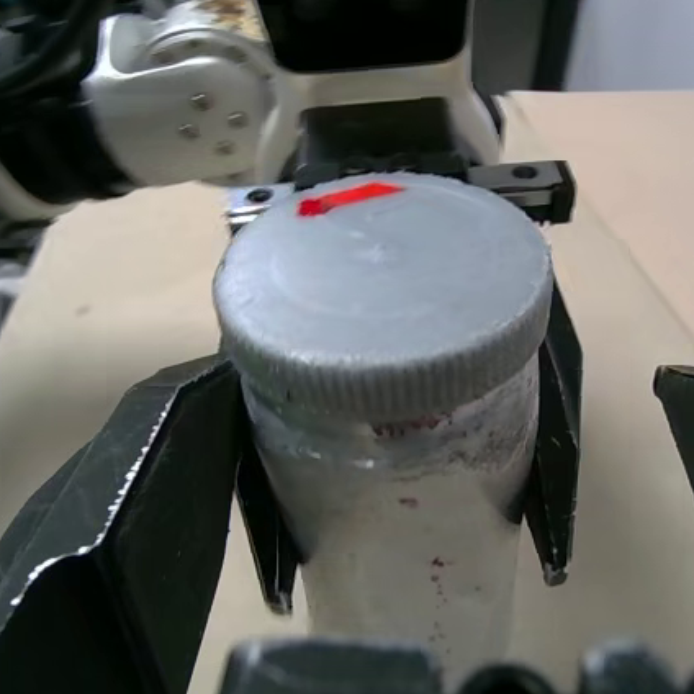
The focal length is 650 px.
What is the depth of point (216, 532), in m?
0.080
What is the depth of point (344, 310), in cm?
7.7
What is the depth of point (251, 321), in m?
0.076
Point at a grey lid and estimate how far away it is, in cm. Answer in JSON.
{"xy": [396, 305], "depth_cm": 7.7}
